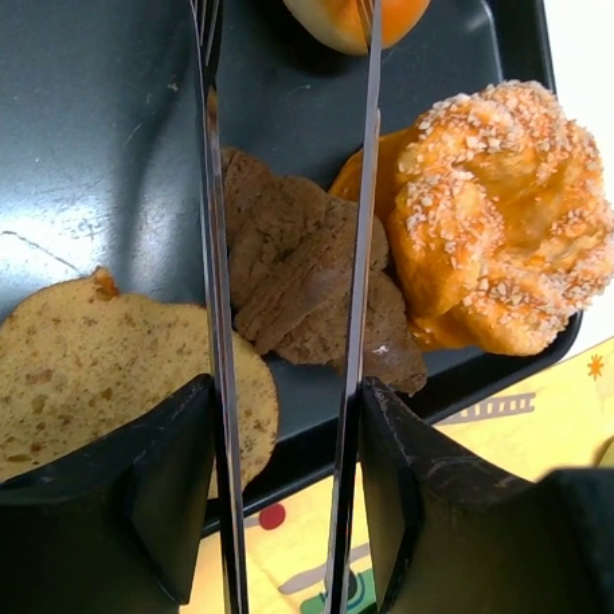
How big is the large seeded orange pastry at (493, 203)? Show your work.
Actual size: about 10.7 cm
Endpoints: (462, 94), (536, 352)
Apparent size = sqrt((536 - 462)^2 + (352 - 94)^2) = 268 px
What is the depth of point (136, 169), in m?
0.21
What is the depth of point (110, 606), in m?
0.07
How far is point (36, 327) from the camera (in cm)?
17.5
